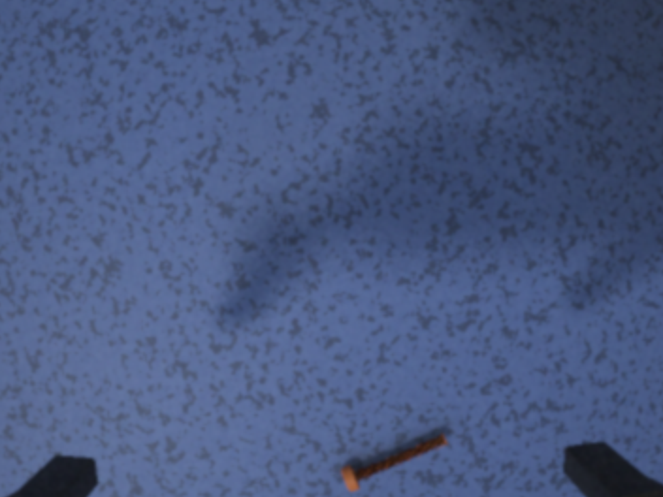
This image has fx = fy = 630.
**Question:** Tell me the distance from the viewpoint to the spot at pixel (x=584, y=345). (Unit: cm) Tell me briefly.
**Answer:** The distance from the camera to the spot at pixel (x=584, y=345) is 21.6 centimeters.

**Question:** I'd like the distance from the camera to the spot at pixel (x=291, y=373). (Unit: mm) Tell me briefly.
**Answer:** Along the camera's viewing axis, the spot at pixel (x=291, y=373) is 213 millimeters out.

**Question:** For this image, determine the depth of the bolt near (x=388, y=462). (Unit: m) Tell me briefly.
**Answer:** Along the camera's viewing axis, the bolt near (x=388, y=462) is 0.209 meters out.

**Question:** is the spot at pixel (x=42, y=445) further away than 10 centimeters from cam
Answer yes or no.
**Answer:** yes

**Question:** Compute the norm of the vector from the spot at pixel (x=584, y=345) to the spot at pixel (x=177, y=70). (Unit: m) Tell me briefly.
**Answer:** distance from the spot at pixel (x=584, y=345) to the spot at pixel (x=177, y=70) is roughly 0.176 meters

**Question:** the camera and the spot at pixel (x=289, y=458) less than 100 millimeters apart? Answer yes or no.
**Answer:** no

